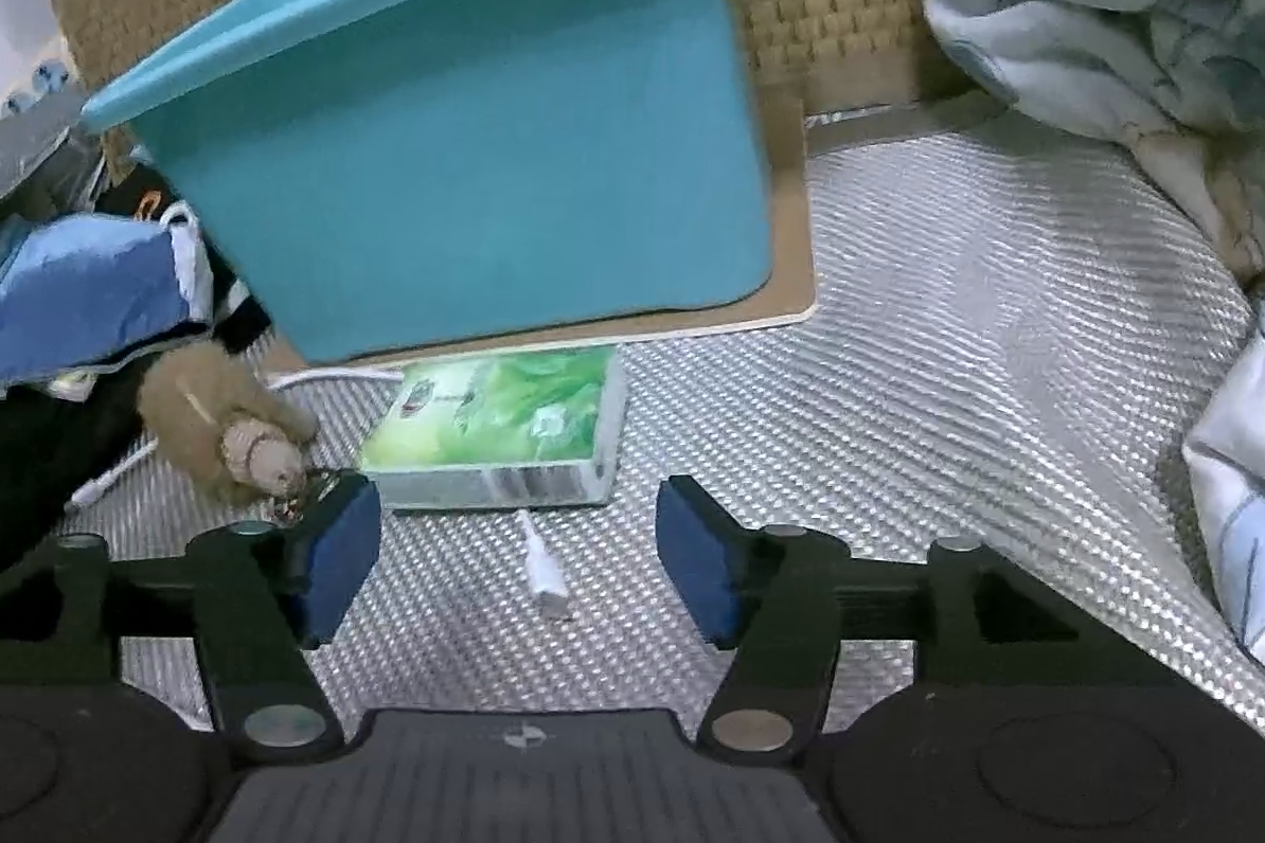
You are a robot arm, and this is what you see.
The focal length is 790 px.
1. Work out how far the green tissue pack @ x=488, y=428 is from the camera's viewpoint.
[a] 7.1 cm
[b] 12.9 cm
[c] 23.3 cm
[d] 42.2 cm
[c] 23.3 cm
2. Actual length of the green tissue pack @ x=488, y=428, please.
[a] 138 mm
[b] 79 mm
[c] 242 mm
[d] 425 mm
[b] 79 mm
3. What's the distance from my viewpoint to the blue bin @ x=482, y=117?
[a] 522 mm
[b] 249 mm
[b] 249 mm
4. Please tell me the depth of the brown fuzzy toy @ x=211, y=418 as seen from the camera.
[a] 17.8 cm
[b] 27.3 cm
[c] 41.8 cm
[b] 27.3 cm
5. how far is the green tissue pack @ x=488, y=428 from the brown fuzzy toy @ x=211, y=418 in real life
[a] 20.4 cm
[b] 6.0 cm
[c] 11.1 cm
[c] 11.1 cm
